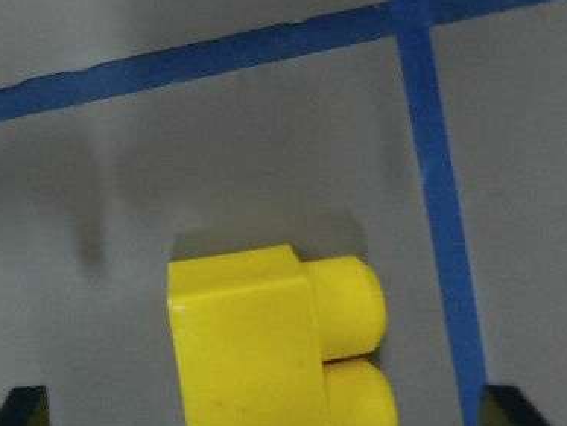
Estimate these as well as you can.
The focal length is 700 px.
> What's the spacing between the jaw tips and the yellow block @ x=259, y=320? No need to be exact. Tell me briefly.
The gap between the jaw tips and the yellow block @ x=259, y=320 is about 3 centimeters.
